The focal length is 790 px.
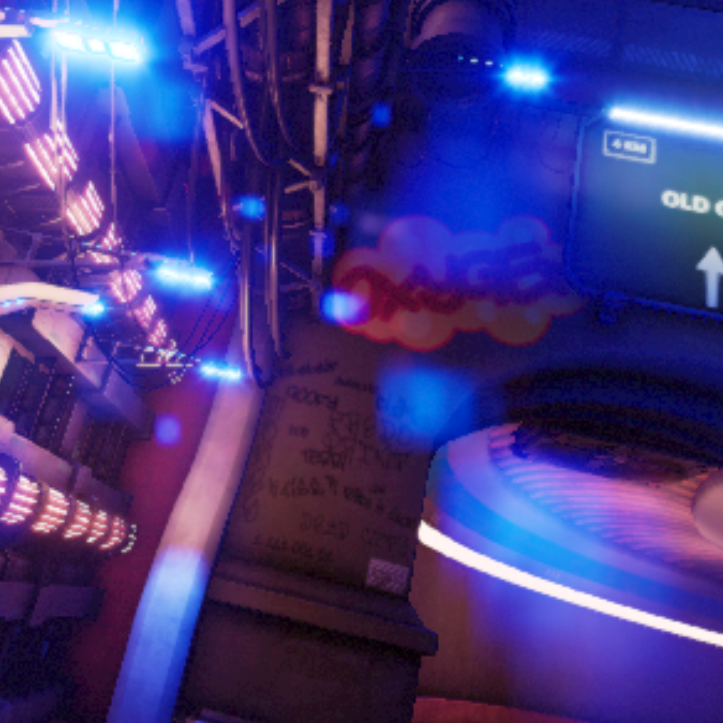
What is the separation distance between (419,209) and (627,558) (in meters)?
37.5

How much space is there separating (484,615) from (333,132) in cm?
3790

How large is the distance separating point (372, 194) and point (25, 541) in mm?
12905

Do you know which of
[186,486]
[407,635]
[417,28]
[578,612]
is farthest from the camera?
[578,612]

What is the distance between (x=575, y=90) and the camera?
26561 mm

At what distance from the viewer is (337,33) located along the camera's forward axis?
1106cm

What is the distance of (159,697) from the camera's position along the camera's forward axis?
50.3 feet

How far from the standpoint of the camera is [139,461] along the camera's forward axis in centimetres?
2232

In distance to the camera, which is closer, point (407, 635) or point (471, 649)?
point (407, 635)

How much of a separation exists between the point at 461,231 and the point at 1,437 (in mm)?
14218

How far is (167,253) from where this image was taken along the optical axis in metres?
21.4

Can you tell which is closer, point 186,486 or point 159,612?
point 159,612

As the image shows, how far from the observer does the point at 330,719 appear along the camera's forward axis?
738 inches

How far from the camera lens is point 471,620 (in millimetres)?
45383

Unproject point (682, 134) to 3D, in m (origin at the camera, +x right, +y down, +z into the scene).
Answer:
(9.20, -6.70, 23.17)

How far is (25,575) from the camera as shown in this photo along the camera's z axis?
16.3 m

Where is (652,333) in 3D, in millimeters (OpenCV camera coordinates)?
(7690, -945, 22161)

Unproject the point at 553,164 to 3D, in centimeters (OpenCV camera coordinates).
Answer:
(559, -594, 2340)

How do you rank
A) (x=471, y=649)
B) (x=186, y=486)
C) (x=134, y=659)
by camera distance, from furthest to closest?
(x=471, y=649) → (x=186, y=486) → (x=134, y=659)

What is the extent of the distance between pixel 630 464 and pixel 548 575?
22514 millimetres

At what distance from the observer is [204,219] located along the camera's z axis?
2442cm

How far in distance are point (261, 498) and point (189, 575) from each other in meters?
4.30

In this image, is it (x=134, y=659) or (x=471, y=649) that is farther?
(x=471, y=649)
